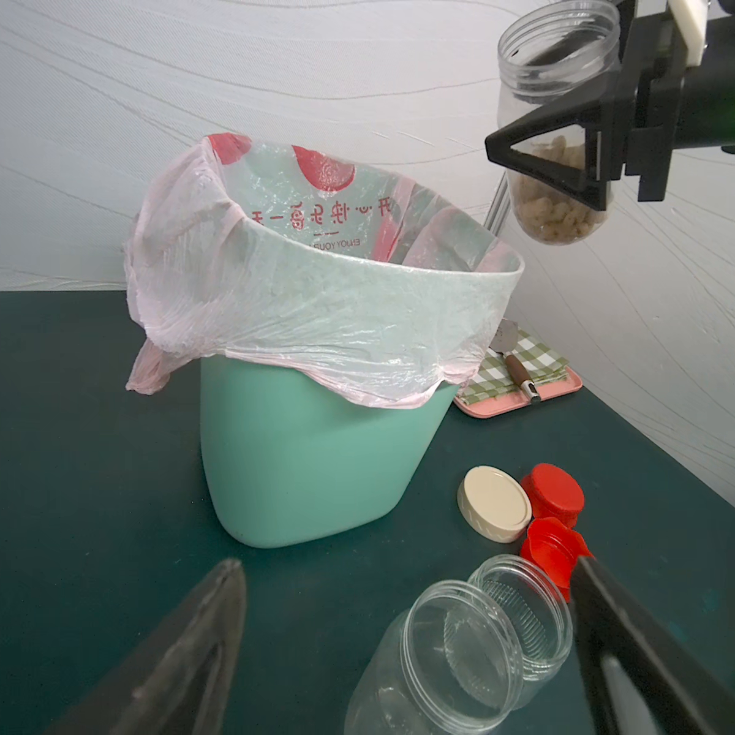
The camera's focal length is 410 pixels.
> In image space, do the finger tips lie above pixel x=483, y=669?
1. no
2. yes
2.
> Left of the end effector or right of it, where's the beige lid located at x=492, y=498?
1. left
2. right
2.
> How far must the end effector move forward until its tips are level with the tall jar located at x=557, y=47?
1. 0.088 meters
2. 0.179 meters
2.
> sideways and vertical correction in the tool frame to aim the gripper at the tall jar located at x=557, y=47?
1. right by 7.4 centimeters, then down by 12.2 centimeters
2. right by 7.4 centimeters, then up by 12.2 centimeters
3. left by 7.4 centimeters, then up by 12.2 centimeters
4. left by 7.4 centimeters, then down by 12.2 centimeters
2.
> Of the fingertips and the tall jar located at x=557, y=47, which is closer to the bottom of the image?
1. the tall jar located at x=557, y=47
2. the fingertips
2.
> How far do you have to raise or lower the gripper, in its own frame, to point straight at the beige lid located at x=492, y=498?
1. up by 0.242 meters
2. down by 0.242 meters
2.
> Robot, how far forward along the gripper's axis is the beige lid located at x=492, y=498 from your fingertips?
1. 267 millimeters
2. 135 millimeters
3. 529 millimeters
1.
